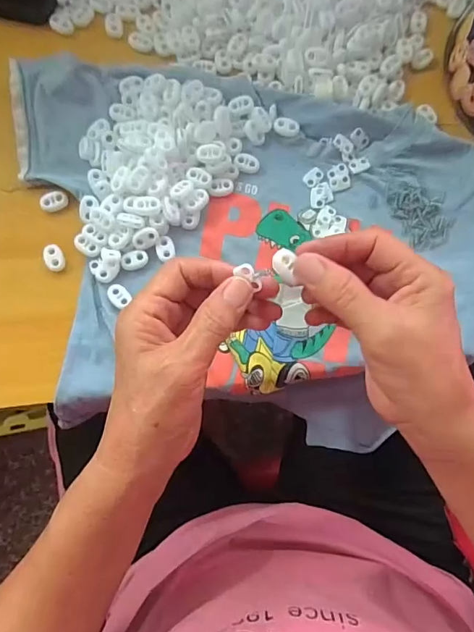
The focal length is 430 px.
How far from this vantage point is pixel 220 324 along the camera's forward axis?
0.779ft

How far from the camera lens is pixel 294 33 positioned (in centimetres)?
38.4

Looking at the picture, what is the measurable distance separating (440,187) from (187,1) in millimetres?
279

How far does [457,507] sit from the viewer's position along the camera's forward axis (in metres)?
0.27

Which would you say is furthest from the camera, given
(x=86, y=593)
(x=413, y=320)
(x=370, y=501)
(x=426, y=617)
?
(x=370, y=501)

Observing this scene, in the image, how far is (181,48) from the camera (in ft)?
1.27

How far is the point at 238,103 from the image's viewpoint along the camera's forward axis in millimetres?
375

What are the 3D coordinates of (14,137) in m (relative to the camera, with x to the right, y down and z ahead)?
(-0.188, -0.150, 0.368)

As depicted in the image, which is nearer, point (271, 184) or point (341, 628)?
point (341, 628)

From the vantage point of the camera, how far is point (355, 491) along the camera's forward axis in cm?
45.7

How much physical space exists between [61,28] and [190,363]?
35.1 cm

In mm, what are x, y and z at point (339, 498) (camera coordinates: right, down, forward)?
(111, 198, 466)

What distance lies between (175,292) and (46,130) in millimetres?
224

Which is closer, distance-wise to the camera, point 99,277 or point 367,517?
point 99,277

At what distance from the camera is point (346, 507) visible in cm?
46.0

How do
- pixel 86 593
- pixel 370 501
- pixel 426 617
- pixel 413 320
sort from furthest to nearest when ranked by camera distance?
pixel 370 501 → pixel 426 617 → pixel 86 593 → pixel 413 320

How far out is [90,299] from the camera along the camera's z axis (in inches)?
13.86

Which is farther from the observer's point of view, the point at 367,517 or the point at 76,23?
the point at 367,517

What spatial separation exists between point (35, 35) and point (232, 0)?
0.18 m

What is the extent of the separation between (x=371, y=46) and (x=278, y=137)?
119mm

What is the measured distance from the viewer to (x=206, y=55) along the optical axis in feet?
1.29

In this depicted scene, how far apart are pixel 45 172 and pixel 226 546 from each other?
1.116 ft

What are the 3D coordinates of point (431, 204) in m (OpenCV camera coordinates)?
(0.171, -0.098, 0.380)
